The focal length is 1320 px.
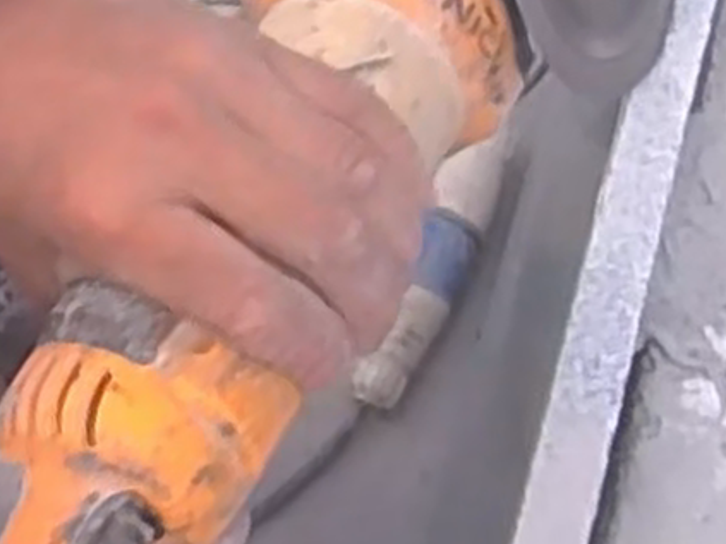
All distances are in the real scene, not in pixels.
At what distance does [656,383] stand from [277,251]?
0.17m

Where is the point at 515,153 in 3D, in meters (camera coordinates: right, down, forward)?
(0.096, -0.075, 0.850)

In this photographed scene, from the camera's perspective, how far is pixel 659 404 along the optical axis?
16.77 inches

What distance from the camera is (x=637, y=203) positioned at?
0.40 metres

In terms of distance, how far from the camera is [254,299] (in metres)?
0.29

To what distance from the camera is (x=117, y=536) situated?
0.29m

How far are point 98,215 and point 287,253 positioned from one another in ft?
0.14

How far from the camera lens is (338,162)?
311 millimetres

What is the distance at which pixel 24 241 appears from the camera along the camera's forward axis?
0.32 metres

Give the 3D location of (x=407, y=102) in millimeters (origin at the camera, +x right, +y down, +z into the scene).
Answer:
(11, -45, 349)

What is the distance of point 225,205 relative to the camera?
29.7 cm

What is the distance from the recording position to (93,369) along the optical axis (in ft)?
0.96

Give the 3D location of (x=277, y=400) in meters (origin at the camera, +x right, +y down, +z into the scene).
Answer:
(-0.020, 0.030, 0.305)

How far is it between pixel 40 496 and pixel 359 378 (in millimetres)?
524

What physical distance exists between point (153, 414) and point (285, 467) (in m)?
0.53

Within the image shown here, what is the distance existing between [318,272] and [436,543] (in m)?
0.53

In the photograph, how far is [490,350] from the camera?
2.765 ft
